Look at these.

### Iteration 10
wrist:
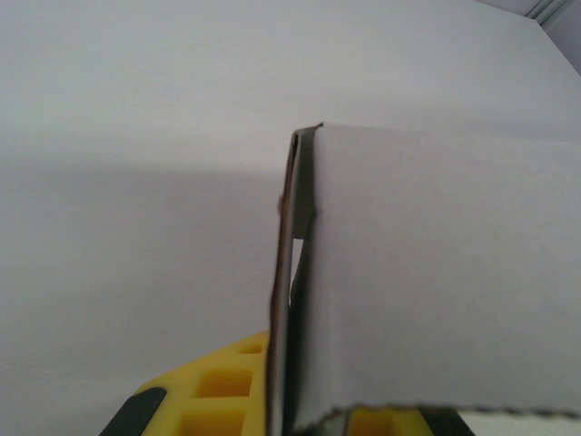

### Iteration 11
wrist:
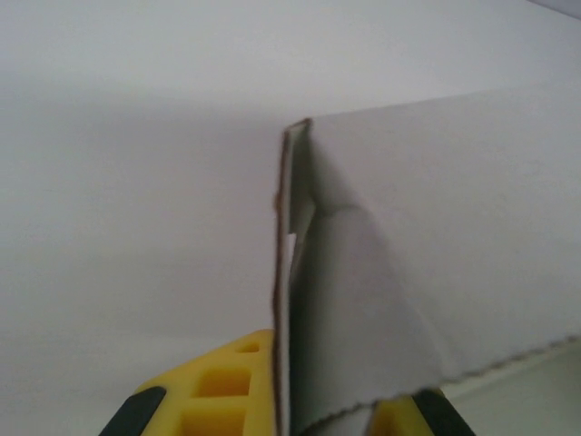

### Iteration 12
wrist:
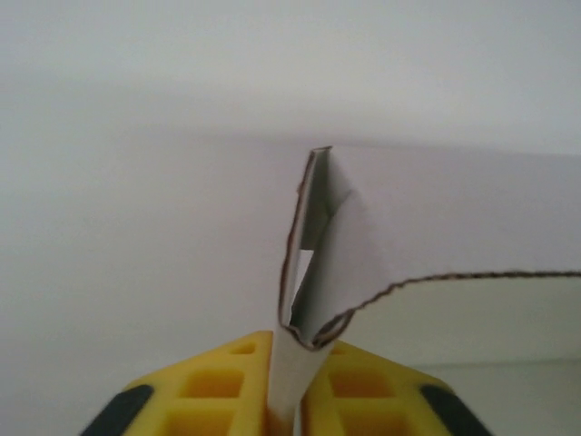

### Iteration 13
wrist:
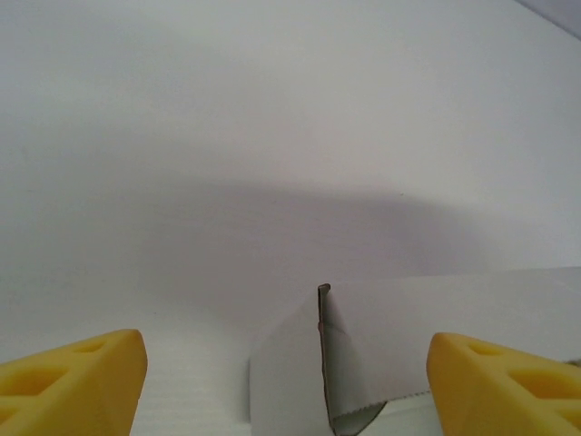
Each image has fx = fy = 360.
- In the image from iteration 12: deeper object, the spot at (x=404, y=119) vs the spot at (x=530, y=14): spot at (x=530, y=14)
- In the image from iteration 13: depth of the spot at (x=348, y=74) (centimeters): 29.2
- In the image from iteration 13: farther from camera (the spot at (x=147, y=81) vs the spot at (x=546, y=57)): spot at (x=546, y=57)
